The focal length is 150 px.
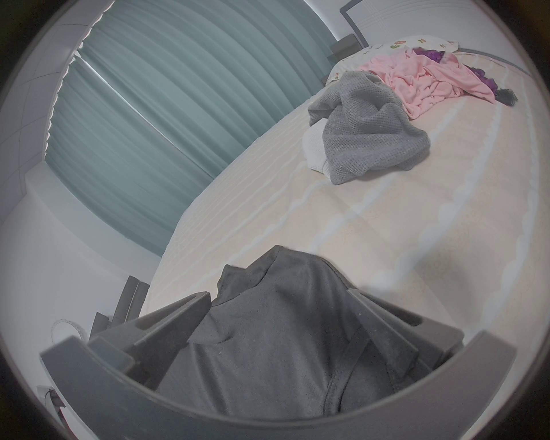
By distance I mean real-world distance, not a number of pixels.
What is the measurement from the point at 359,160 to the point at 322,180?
0.074m

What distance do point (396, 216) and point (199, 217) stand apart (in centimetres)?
67.9

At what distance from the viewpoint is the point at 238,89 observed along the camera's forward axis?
36.75 inches

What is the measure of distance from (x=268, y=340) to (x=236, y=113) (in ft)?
4.623

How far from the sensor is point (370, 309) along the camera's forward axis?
2.49 inches

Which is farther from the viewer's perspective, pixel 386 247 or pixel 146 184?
pixel 146 184

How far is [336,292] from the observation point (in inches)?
4.04

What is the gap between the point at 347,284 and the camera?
0.108 metres

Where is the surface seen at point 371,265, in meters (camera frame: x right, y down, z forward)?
(0.082, 0.039, 0.109)

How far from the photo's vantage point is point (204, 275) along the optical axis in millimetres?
283

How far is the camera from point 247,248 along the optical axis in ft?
0.794

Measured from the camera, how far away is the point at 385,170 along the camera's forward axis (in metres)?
0.149

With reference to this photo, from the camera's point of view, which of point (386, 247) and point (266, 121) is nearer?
point (386, 247)

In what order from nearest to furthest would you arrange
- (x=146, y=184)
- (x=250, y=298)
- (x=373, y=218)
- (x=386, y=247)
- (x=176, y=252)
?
1. (x=386, y=247)
2. (x=373, y=218)
3. (x=250, y=298)
4. (x=176, y=252)
5. (x=146, y=184)

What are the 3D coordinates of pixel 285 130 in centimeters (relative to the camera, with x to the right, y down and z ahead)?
(4.5, -38.3, 57.4)

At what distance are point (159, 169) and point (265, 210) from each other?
1584 millimetres

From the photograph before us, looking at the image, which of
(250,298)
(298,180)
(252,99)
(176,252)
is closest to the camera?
(250,298)

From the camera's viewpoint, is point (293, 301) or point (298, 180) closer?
point (293, 301)

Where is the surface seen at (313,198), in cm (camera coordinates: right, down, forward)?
(5.5, -3.1, 20.6)

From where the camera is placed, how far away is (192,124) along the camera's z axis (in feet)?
3.388

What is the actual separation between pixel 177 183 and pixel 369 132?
1.696 metres

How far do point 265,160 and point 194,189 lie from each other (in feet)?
4.197

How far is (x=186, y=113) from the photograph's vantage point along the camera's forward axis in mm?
960
